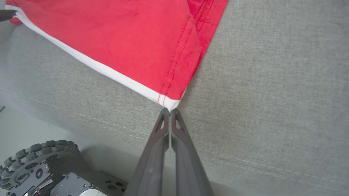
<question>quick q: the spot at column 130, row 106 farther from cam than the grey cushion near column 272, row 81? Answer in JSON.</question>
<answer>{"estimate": true}</answer>
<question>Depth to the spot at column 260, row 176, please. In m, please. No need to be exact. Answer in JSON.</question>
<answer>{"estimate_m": 0.11}</answer>
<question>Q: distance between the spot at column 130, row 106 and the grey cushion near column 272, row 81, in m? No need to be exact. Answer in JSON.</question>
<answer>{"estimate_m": 0.12}</answer>
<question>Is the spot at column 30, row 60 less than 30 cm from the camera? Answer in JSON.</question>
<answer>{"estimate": true}</answer>
